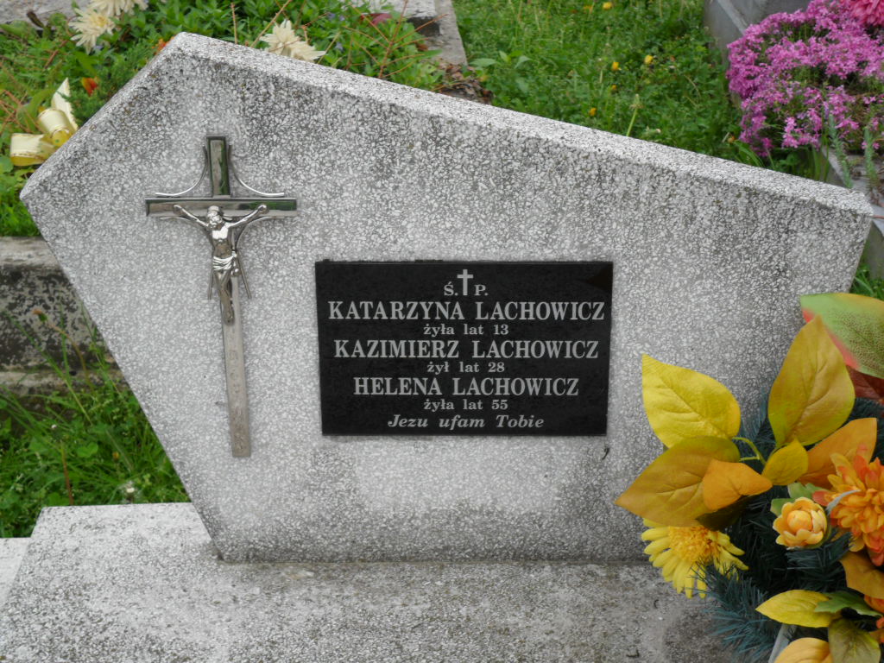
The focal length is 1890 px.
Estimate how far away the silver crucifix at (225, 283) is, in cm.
192.1
